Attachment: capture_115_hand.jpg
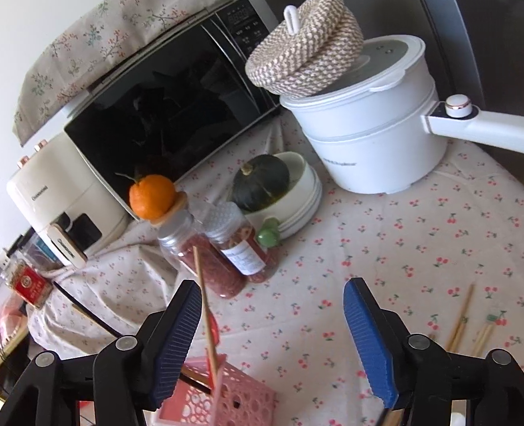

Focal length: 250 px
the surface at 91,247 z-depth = 622mm.
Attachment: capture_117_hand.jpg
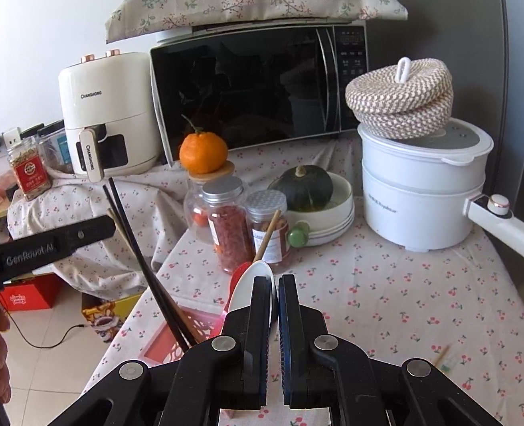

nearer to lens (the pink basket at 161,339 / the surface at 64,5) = The pink basket at 161,339.
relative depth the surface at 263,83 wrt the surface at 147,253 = -130mm.
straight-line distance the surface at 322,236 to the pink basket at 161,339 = 296mm.
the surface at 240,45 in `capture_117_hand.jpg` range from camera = 511mm.
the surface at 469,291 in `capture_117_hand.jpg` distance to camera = 350mm.
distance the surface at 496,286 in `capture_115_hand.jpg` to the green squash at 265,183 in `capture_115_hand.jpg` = 353mm.
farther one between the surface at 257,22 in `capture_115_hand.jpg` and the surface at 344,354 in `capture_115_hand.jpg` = The surface at 257,22 in `capture_115_hand.jpg`.
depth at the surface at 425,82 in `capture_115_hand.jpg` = 323mm.
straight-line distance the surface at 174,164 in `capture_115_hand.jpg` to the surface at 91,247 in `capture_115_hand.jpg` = 294mm.
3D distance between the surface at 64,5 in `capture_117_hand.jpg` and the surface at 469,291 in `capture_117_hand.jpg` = 1240mm.
